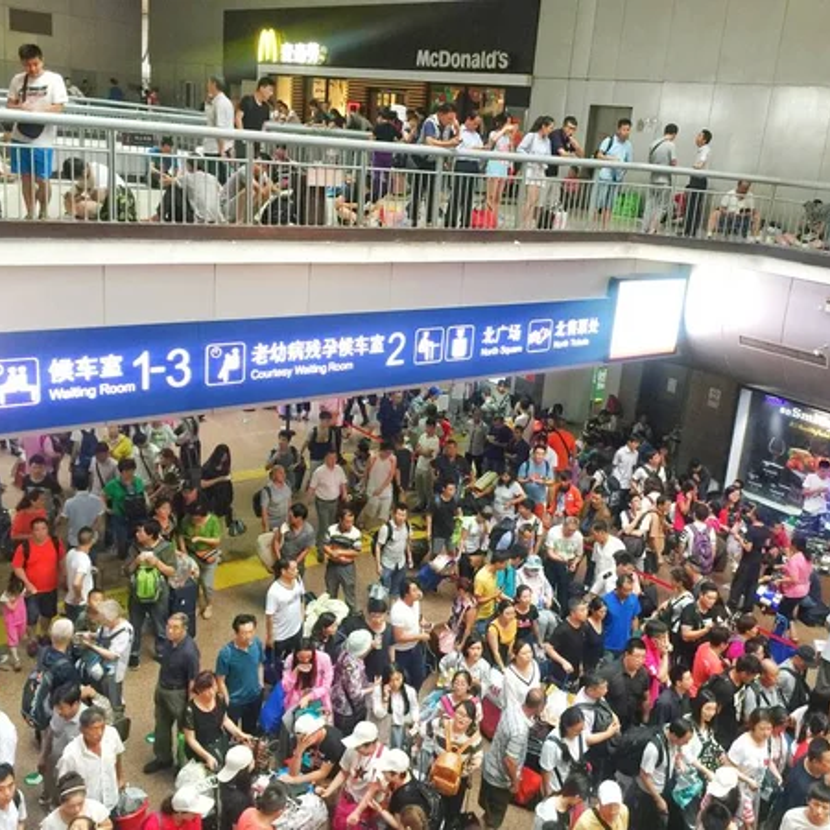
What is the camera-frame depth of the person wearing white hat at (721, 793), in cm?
619.9
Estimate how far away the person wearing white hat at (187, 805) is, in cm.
523.8
